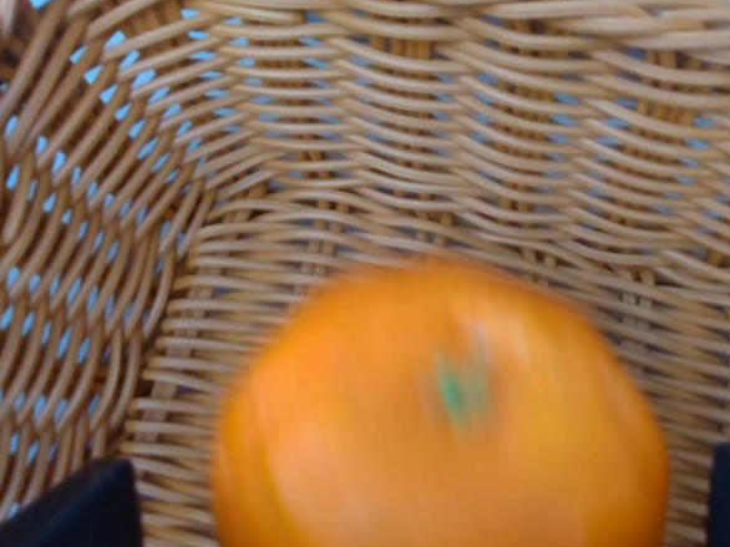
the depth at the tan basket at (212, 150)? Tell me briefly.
That's 167 millimetres.
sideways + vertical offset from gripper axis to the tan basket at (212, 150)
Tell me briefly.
45 millimetres left and 41 millimetres up, roughly.
